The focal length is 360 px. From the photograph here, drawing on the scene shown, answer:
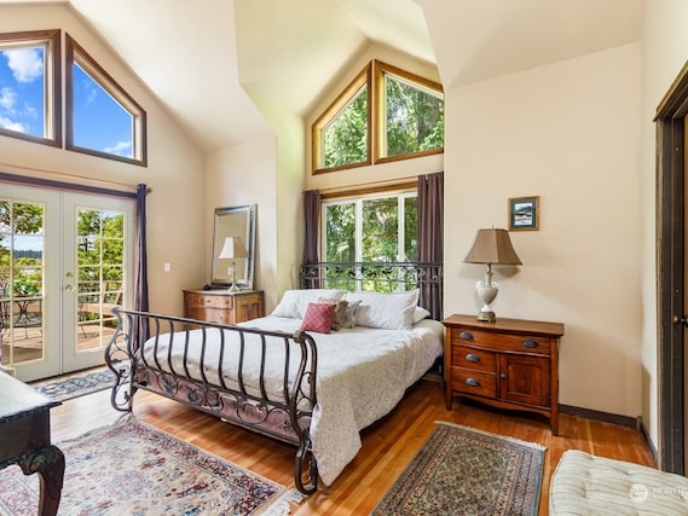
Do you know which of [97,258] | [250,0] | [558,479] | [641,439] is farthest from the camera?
[97,258]

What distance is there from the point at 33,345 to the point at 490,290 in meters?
4.49

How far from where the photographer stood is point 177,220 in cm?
488

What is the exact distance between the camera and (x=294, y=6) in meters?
3.65

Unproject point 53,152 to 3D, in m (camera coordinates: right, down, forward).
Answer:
(-3.05, -1.11, 3.72)

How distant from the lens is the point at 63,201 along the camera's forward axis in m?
3.83

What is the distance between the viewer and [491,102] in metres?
3.23

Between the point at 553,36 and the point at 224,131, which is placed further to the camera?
the point at 224,131

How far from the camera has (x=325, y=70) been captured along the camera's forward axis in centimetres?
447

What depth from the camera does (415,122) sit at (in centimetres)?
420

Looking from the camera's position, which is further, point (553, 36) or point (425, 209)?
point (425, 209)

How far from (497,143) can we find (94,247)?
443 cm

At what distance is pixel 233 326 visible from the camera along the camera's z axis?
2.36m

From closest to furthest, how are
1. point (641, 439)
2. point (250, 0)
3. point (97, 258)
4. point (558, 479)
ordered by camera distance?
point (558, 479) → point (641, 439) → point (250, 0) → point (97, 258)

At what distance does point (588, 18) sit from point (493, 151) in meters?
1.07

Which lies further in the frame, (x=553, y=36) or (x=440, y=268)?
(x=440, y=268)

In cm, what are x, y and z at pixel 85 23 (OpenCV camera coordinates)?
(-286, -259, 391)

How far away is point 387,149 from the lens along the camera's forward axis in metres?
4.39

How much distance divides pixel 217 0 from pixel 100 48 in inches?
72.4

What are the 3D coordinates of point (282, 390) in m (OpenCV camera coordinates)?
(-0.36, 0.77, 2.08)

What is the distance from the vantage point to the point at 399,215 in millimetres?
4240

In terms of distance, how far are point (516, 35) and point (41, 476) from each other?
386 centimetres

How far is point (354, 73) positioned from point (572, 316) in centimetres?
372
